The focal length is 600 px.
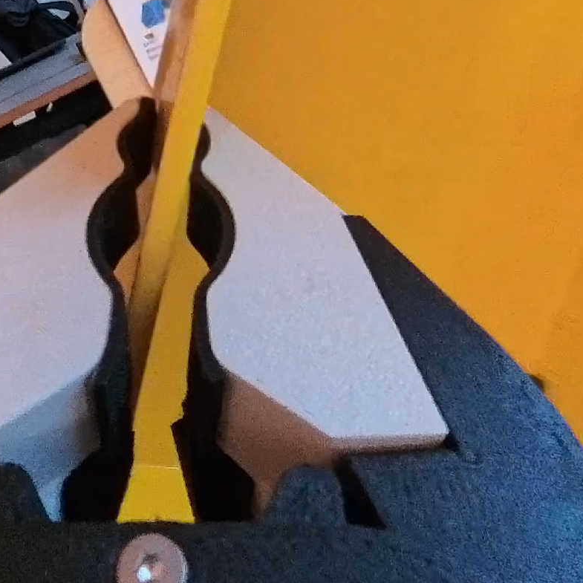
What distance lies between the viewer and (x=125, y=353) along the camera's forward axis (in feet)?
0.26

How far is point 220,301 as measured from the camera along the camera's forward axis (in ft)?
0.27

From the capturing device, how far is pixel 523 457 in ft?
0.24

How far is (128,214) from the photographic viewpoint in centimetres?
10.4

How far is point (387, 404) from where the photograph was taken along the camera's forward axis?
76mm

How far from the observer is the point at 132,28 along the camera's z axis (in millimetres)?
518
